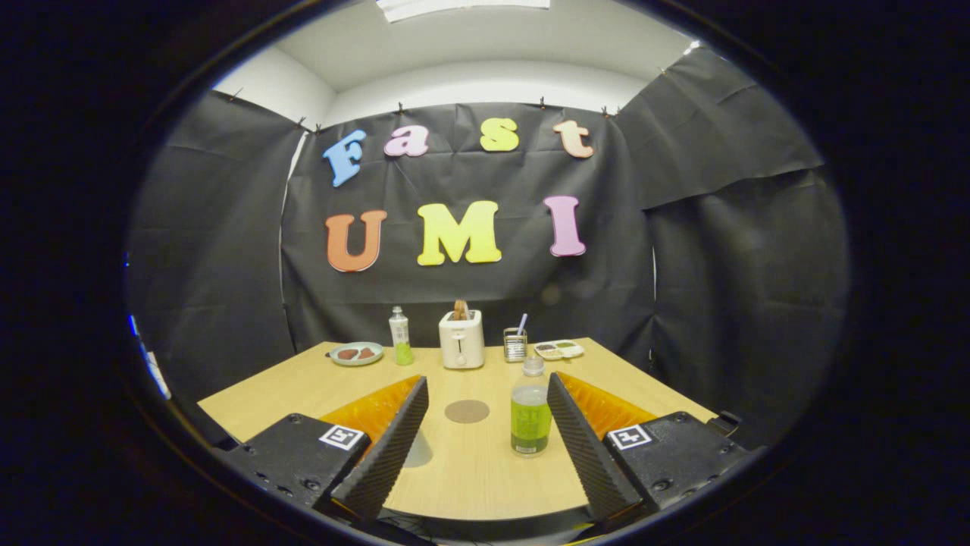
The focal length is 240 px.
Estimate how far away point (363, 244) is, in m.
0.94
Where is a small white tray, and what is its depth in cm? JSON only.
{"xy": [559, 349], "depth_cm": 74.3}
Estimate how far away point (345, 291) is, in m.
0.92
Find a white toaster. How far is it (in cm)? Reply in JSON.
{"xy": [462, 340], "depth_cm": 64.9}
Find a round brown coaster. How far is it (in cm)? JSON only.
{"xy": [467, 412], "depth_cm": 41.6}
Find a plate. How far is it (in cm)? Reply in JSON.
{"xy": [356, 353], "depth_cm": 70.5}
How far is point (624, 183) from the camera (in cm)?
99.3
